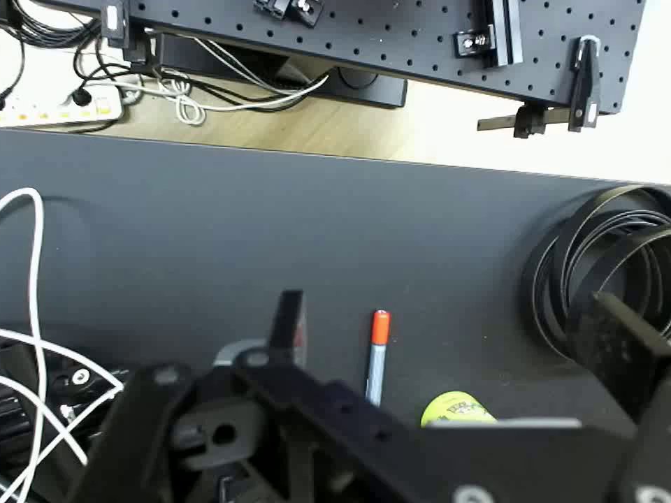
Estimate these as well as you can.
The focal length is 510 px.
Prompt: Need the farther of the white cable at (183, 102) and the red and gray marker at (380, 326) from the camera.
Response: The white cable.

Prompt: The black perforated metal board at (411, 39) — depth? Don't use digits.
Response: Fifty-four centimetres.

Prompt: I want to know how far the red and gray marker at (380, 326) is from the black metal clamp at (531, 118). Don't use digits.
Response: Thirty-four centimetres.

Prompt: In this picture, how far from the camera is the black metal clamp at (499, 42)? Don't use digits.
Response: Fifty-four centimetres.

